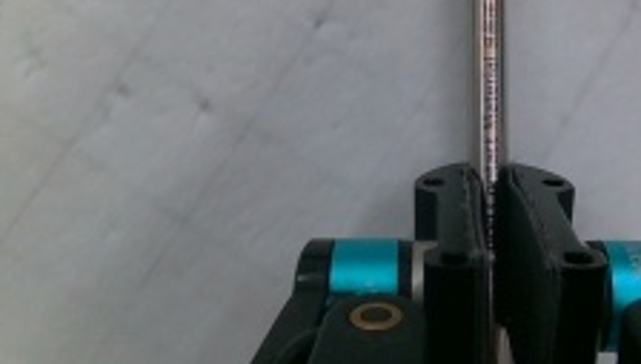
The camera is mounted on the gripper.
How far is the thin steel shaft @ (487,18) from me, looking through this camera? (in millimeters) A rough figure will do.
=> 110 mm
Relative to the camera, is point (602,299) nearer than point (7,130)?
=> Yes
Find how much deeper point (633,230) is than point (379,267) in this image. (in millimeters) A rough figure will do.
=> 31 mm
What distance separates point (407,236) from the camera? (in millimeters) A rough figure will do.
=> 110 mm
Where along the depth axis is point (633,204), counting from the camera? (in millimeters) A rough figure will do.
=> 107 mm
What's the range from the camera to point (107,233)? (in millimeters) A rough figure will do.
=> 114 mm
